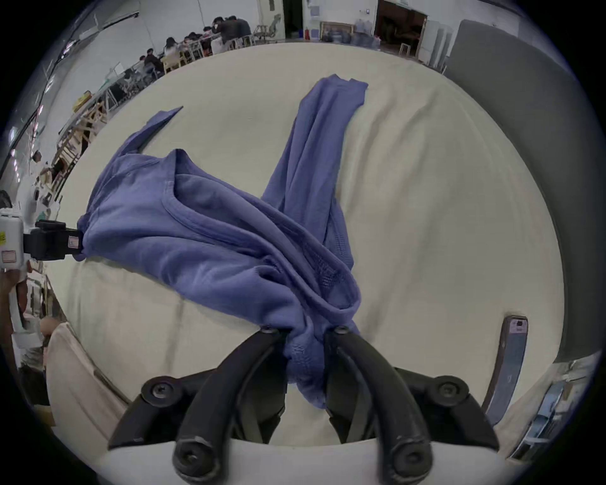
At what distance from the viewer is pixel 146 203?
0.378 feet

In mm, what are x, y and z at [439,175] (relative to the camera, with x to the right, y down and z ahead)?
(166, -82, 168)

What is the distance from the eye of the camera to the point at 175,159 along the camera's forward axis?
5.11 inches

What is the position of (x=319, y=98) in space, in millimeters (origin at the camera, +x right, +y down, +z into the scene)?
(17, -153, 151)

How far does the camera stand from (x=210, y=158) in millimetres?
179

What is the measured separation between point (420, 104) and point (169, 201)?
1.465ft

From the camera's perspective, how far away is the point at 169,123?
23.4 centimetres

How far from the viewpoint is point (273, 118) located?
8.09 inches

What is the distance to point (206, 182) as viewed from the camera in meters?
0.115

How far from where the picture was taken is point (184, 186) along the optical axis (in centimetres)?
11.8

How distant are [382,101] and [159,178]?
335mm

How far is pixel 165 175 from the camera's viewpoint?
4.85 inches

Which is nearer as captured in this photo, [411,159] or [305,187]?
[305,187]

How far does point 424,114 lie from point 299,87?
24.1cm

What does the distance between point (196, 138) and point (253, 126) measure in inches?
3.51

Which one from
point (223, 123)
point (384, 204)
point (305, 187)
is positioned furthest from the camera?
point (223, 123)

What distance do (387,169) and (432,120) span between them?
0.214m

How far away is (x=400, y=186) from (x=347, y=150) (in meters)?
0.072

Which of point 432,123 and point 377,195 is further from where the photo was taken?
point 432,123

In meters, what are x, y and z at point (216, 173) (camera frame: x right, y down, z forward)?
(-0.094, -0.075, 0.170)

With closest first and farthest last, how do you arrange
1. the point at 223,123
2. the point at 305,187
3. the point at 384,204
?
the point at 305,187
the point at 384,204
the point at 223,123

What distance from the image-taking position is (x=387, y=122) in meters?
0.198

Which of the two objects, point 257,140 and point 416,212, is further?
point 257,140
